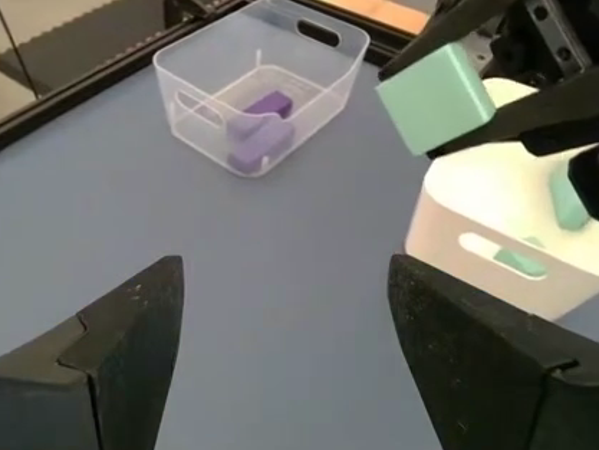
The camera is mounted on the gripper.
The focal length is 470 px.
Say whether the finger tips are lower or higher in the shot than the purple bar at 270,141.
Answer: lower
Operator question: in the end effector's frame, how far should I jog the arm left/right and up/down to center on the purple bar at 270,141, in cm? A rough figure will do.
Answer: right by 1; down by 4
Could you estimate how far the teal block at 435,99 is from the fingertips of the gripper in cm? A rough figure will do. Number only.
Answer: 10
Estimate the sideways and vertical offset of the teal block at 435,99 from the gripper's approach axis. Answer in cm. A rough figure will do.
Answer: right by 6; up by 3
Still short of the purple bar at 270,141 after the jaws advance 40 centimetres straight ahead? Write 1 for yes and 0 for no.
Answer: 0
